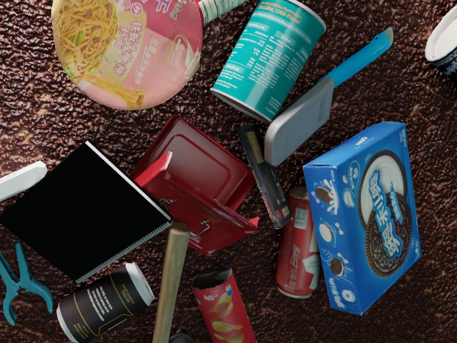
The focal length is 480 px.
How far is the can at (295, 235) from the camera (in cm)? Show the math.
Endpoints: (304, 186), (288, 296)
True size ≈ 17.5 cm
Apparent size = sqrt((304 - 288)^2 + (296 - 186)^2) = 111 px
Distance from the camera = focal length * true size / apparent size = 480 * 17.5 / 111 = 75.7 cm
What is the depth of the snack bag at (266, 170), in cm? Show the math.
Endpoints: (244, 124), (284, 224)
True size ≈ 15.4 cm
Apparent size = sqrt((284 - 244)^2 + (224 - 124)^2) = 108 px
Distance from the camera = focal length * true size / apparent size = 480 * 15.4 / 108 = 68.4 cm
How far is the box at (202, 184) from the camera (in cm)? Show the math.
Endpoints: (147, 149), (254, 233)
True size ≈ 19.3 cm
Apparent size = sqrt((254 - 147)^2 + (233 - 149)^2) = 136 px
Distance from the camera = focal length * true size / apparent size = 480 * 19.3 / 136 = 68.1 cm
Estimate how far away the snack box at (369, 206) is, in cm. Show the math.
Endpoints: (349, 138), (379, 297)
True size ≈ 24.6 cm
Apparent size = sqrt((379 - 349)^2 + (297 - 138)^2) = 162 px
Distance from the camera = focal length * true size / apparent size = 480 * 24.6 / 162 = 72.9 cm
